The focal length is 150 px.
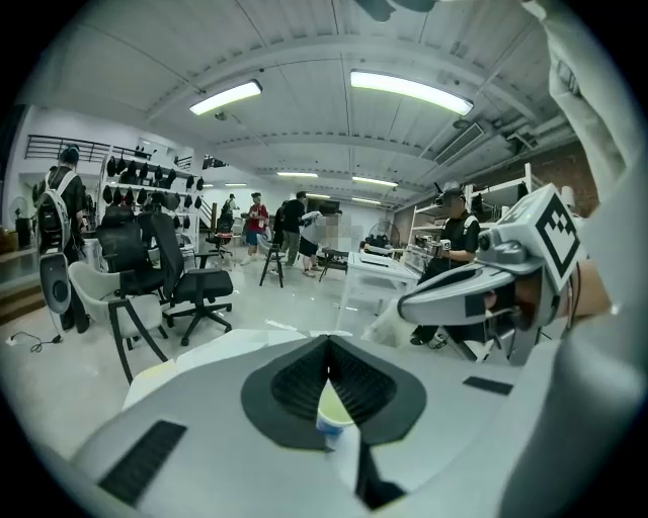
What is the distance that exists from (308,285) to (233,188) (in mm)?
4880

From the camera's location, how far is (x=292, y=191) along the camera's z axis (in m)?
4.835

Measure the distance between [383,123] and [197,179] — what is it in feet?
12.056

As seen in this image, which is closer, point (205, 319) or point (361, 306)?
point (205, 319)

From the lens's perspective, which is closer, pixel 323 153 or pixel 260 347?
pixel 260 347

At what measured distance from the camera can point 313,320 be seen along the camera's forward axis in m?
1.696

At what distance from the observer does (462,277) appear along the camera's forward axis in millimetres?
128

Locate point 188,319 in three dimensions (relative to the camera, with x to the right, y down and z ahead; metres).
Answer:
(-1.333, 0.595, 1.159)

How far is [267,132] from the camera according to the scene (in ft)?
8.322

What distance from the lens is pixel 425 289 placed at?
13.8cm

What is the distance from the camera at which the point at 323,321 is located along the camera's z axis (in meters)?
1.717

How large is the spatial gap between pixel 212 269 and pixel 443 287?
4.129 ft

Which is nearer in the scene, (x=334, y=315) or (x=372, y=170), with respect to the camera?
(x=334, y=315)

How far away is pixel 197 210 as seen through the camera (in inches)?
106.83

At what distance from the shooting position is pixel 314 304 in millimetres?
2078

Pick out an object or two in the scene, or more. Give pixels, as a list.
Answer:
- cup (331, 411)

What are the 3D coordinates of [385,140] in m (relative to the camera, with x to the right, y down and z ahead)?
(1.154, -2.246, 2.325)

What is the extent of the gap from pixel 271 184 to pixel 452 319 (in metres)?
5.712
